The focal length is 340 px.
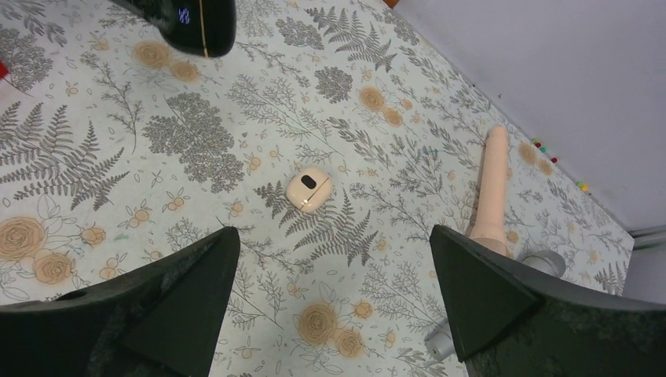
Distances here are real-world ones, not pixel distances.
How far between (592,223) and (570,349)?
0.646 meters

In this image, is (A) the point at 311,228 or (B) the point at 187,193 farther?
(A) the point at 311,228

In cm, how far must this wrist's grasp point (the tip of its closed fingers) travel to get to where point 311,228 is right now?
25.1

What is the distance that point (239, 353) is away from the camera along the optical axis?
331 millimetres

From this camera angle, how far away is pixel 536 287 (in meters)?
0.079

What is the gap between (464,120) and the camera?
54.7 centimetres

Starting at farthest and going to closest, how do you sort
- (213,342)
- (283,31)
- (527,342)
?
(283,31) > (213,342) > (527,342)

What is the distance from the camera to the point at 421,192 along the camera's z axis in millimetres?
470

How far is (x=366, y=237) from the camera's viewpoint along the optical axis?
418 millimetres

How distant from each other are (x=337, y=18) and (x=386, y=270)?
38.7 cm

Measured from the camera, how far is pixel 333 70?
1.600 ft

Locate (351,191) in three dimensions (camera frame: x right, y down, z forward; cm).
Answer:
(1.9, -0.1, 43.2)

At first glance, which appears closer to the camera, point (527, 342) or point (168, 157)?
point (527, 342)

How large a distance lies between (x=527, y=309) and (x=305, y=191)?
0.322m

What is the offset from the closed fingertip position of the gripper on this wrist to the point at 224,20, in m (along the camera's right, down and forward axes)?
(-0.063, -0.116, 0.042)

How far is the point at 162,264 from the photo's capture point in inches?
3.91

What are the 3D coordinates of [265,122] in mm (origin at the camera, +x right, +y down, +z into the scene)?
(-89, -86, 423)

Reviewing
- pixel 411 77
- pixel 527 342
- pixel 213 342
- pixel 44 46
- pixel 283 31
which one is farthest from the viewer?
pixel 411 77

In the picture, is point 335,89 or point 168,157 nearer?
point 168,157

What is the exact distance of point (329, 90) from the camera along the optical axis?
473mm

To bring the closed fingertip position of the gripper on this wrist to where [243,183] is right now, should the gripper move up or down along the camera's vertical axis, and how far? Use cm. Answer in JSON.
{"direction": "up", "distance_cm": 2.9}

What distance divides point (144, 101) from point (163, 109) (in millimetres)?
21

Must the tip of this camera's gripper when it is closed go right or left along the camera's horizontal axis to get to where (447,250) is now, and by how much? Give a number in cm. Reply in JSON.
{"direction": "right", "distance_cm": 4.3}

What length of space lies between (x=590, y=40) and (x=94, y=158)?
635 mm

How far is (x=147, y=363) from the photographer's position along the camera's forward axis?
0.079m

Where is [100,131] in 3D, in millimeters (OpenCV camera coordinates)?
(-247, -64, 353)

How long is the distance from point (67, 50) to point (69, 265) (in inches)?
9.34
